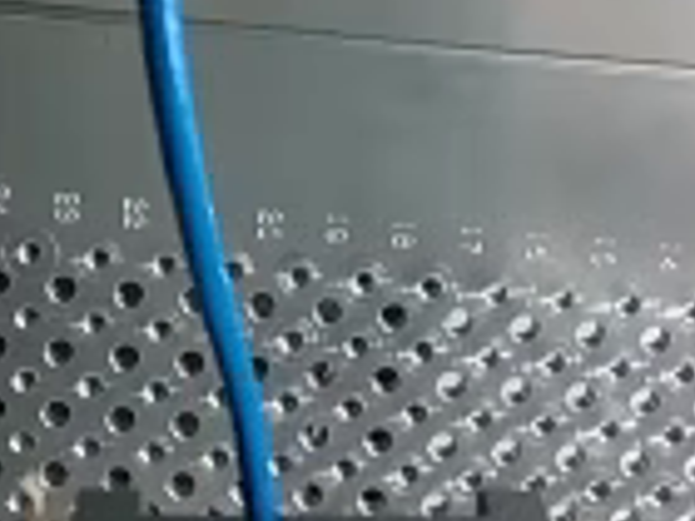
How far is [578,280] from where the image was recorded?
1.479 ft

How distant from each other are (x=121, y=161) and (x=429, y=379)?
0.373 ft

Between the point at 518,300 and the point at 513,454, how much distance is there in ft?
0.17

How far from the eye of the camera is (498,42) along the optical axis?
1.422 ft

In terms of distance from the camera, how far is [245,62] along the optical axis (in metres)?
0.43

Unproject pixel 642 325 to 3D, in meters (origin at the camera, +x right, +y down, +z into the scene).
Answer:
(0.089, 0.020, 0.455)

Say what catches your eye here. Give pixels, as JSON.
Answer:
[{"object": "blue cable", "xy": [191, 111]}]

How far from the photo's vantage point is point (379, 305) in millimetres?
450

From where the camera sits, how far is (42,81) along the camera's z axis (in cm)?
43.1

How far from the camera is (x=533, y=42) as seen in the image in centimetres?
43.4

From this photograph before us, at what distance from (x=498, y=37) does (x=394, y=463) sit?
133 mm

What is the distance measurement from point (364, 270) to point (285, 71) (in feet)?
0.21

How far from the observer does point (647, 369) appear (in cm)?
45.8

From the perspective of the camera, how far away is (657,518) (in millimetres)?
470

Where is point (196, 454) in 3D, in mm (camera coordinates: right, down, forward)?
(-47, 60, 458)
